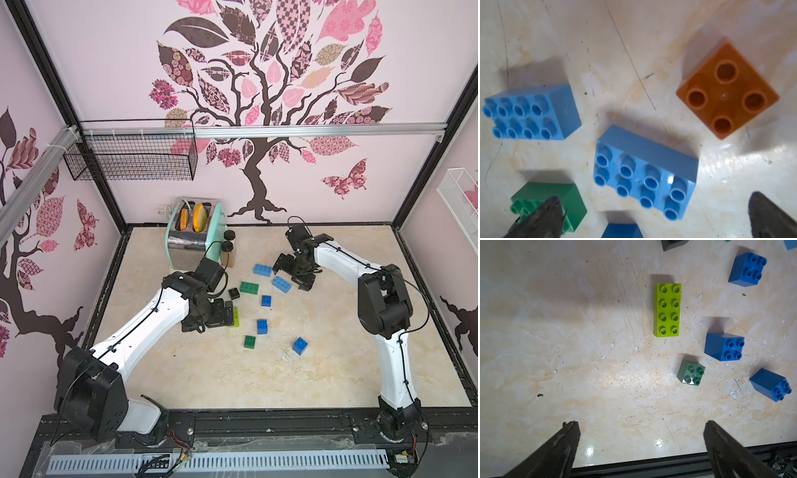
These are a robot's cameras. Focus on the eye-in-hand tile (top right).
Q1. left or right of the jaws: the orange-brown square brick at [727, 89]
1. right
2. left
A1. 1

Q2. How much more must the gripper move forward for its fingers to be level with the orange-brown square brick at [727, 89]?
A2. 12 millimeters.

